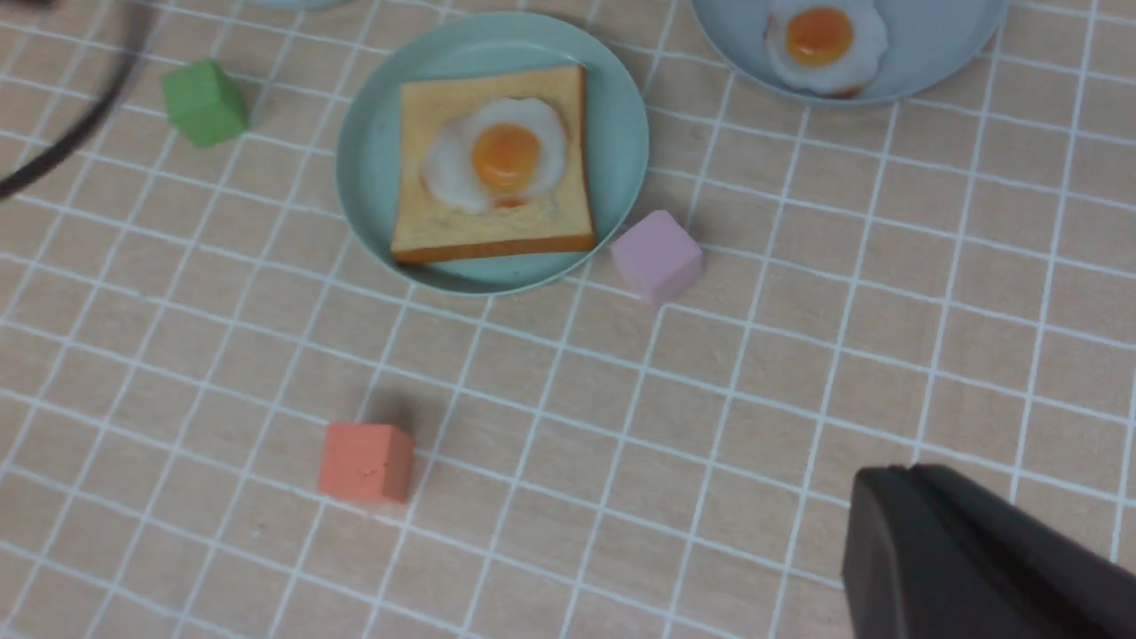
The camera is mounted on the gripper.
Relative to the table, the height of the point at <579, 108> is 2cm.
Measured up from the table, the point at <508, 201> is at 2cm.
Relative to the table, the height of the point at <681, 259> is 3cm.
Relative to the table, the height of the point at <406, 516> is 0cm.
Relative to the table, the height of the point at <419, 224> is 2cm.
